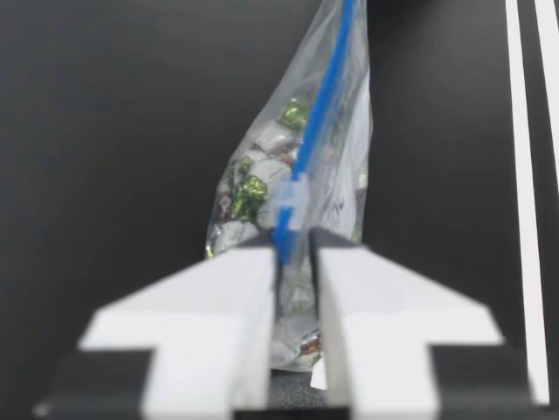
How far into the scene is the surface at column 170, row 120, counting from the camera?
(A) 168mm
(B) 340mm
B
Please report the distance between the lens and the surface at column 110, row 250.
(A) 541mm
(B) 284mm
B
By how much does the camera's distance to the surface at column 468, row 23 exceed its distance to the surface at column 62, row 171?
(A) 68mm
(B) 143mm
B
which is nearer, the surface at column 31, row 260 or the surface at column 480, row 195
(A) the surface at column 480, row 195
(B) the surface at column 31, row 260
B
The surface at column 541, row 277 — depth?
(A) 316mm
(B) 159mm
A
